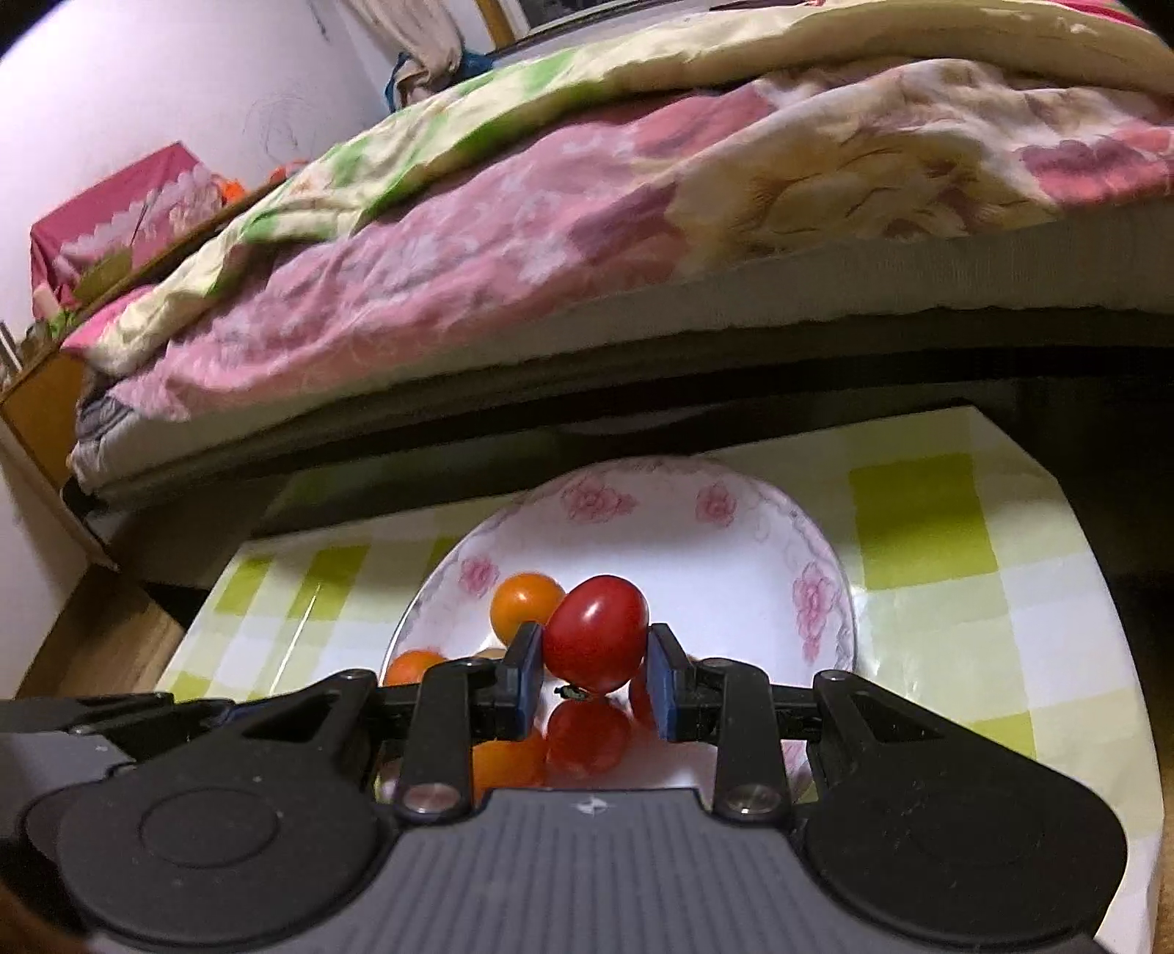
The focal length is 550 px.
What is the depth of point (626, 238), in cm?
17.6
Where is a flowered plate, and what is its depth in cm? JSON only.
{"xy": [727, 561], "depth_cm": 21.5}
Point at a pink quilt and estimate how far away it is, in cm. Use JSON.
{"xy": [637, 194], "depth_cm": 16.6}
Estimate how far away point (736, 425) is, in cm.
24.1
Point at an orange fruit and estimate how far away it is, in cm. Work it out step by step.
Location: (527, 597)
Edges: (490, 621), (557, 584)
Size in the image = √((557 - 490)² + (621 - 584)²) = 77 px
Actual size ≈ 3.2 cm
Depth = focal length × actual size / size in the image = 550 × 3.2 / 77 = 22.9 cm
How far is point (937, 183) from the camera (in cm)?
13.5
